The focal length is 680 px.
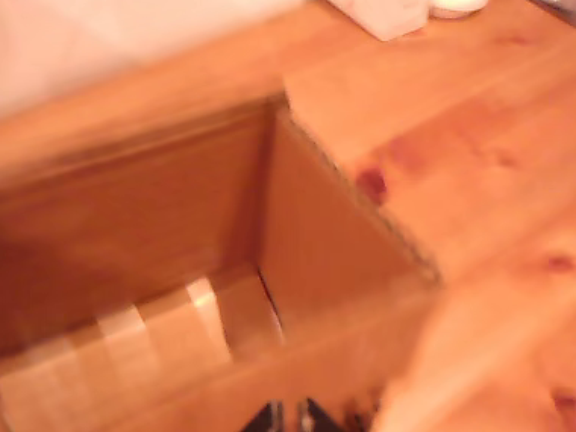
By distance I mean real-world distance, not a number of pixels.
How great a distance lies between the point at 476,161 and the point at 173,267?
0.958 ft

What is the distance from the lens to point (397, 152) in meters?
0.525

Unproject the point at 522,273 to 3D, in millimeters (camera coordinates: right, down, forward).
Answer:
(153, 38, 453)

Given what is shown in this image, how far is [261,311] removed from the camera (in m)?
0.343

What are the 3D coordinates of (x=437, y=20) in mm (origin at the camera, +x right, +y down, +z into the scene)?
(136, -178, 652)

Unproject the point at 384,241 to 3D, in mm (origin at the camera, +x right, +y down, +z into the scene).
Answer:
(33, 9, 235)

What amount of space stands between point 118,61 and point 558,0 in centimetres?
42.1

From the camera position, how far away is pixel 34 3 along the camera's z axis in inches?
18.88

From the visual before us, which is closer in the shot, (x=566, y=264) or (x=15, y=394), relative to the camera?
(x=15, y=394)

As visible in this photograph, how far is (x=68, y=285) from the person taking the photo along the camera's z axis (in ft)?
0.949

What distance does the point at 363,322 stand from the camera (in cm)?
20.7

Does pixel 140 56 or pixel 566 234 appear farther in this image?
pixel 140 56

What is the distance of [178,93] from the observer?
55.3 centimetres

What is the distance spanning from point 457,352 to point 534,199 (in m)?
0.153

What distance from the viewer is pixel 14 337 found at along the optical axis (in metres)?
0.295

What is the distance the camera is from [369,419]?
0.300 meters

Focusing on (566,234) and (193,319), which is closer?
(193,319)

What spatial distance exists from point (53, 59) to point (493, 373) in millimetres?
380

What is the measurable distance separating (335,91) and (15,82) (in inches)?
9.72

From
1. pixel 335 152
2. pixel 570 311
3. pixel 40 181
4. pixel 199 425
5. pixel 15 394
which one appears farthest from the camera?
pixel 335 152

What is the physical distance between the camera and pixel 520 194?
504mm

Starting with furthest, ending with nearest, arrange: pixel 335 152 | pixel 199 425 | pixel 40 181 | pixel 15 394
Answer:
pixel 335 152 → pixel 15 394 → pixel 40 181 → pixel 199 425

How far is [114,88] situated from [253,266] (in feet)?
0.879
